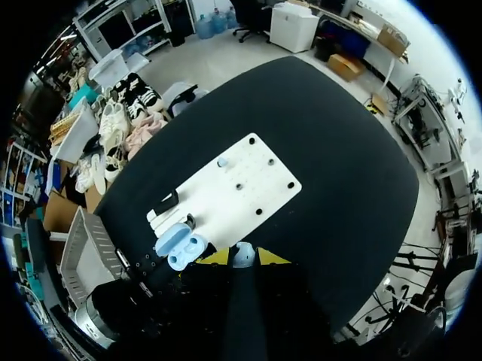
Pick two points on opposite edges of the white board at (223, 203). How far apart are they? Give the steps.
True span ≈ 16.0 cm
Edge pixels: (198, 171), (248, 234)
Span in pixels = √((248 - 198)² + (234 - 171)²) = 80 px
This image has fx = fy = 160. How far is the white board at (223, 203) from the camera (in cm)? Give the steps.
Depth = focal length · true span / span in pixels = 160 · 16.0 / 80 = 32.0 cm
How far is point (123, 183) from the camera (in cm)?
33.0
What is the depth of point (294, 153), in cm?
32.7
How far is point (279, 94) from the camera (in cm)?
36.6
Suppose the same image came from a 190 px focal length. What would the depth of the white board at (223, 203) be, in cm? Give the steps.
Depth = focal length · true span / span in pixels = 190 · 16.0 / 80 = 38.0 cm
